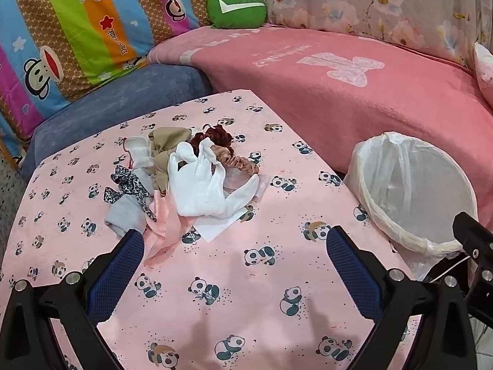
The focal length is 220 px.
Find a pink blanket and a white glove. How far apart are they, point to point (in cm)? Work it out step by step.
Pink blanket: pixel (342, 90), depth: about 44.4 cm
White glove: pixel (195, 190), depth: about 26.8 cm
Offset in the image plane: about 35.1 cm
Depth offset = 44.4 - 26.8 = 17.6 cm
Distance = sqrt(offset in the image plane^2 + depth offset^2) = sqrt(35.1^2 + 17.6^2) = 39.3 cm
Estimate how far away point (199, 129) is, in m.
0.444
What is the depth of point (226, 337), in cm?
17.3
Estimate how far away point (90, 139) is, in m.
0.499
